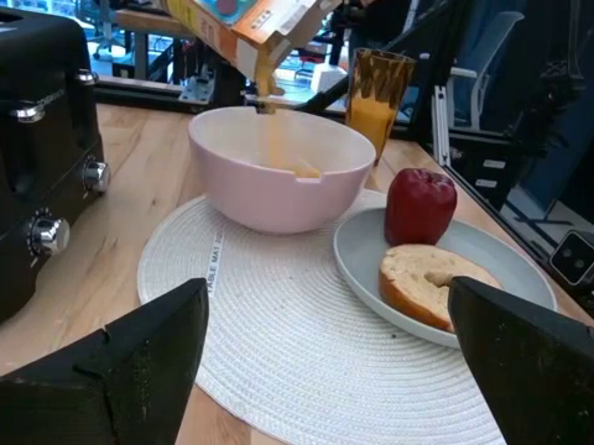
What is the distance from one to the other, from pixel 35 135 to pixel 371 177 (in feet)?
1.438

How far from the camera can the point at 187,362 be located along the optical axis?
0.295 feet

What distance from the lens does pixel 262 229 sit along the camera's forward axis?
371 mm

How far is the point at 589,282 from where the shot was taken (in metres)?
0.392

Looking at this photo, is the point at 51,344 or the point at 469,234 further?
the point at 469,234

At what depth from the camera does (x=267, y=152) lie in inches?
18.42

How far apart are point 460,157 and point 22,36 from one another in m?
0.755

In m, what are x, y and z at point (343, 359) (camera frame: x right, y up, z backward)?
(0.033, -0.097, -0.283)

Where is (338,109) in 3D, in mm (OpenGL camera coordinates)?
(81, 221, -785)

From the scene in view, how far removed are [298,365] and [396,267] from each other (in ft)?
0.408

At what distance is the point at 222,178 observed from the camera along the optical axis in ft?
1.124

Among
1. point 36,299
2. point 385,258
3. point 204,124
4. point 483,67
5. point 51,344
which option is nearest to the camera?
point 51,344

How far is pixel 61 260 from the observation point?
32.6 cm

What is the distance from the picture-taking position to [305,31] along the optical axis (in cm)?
34.6

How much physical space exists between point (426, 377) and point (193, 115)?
588 mm

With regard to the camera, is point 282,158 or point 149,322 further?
point 282,158

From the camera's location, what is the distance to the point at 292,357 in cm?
27.7

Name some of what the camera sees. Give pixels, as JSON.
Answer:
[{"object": "bowl", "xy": [280, 167]}]
